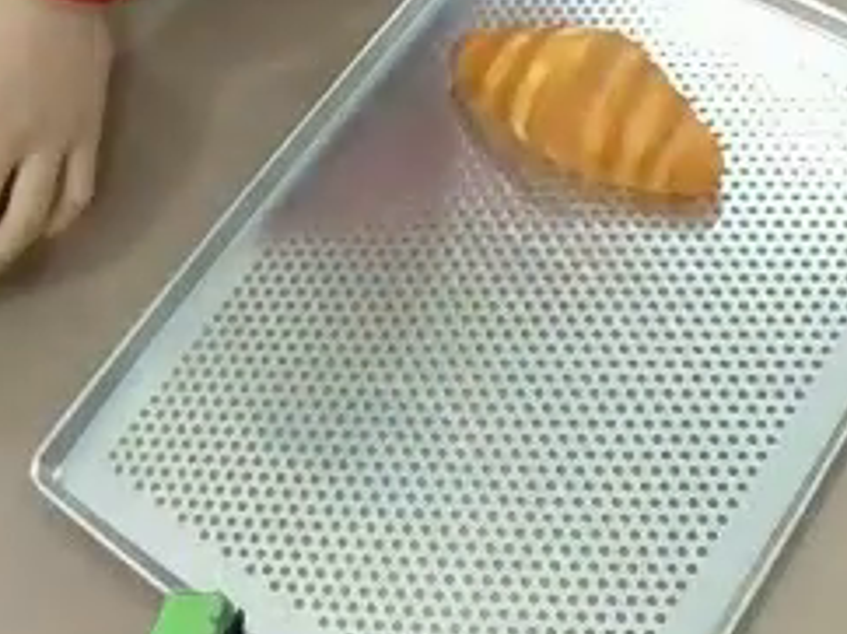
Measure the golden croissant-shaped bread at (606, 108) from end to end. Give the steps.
Actual span ≈ 12.6 cm
Endpoints: (457, 75), (710, 131)
Span in pixels = √((710 − 457)² + (131 − 75)²) = 259 px
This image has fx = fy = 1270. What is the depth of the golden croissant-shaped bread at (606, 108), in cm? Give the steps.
Distance from the camera = focal length × actual span ÷ span in pixels = 1270 × 12.6 ÷ 259 = 61.8 cm
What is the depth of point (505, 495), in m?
0.535
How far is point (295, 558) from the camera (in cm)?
53.0
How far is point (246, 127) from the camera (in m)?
0.635
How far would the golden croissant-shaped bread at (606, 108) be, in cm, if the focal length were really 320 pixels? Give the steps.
Distance from the camera = focal length × actual span ÷ span in pixels = 320 × 12.6 ÷ 259 = 15.6 cm
